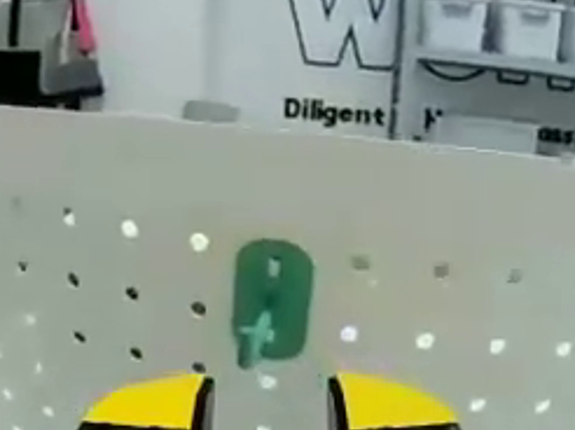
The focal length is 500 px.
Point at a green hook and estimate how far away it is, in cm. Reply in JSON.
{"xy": [269, 300], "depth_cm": 15.7}
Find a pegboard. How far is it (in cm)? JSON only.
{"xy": [496, 342], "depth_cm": 14.3}
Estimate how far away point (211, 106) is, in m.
2.289
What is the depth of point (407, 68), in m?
1.892
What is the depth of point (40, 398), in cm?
19.3
